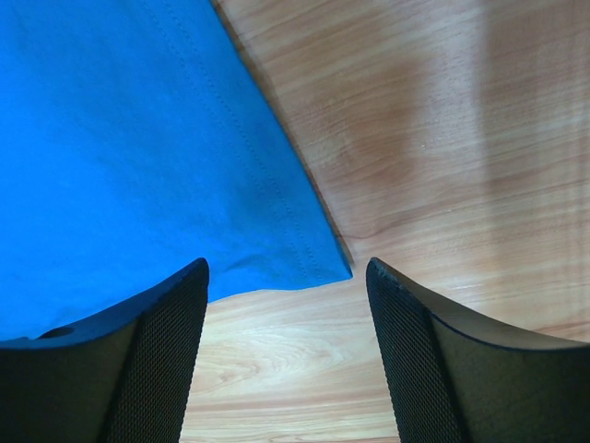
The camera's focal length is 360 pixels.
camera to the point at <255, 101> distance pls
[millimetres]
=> 134 mm
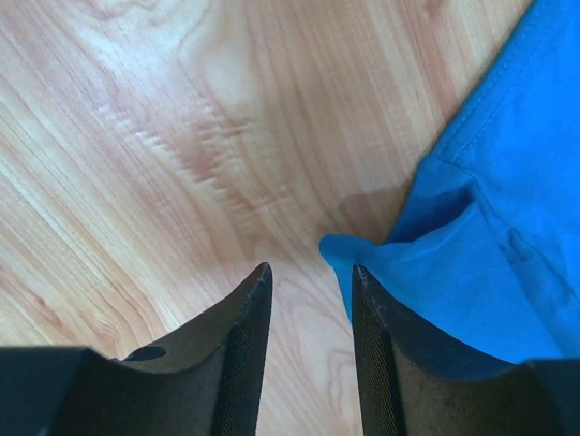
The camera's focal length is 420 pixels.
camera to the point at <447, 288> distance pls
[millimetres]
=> 149 mm
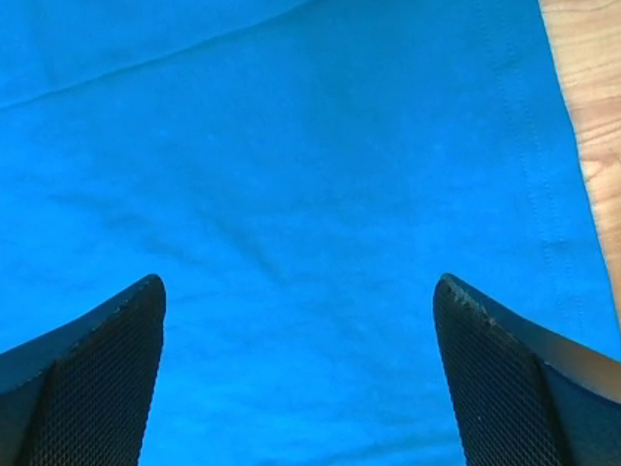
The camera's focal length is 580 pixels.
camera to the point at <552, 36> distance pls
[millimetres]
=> 208 mm
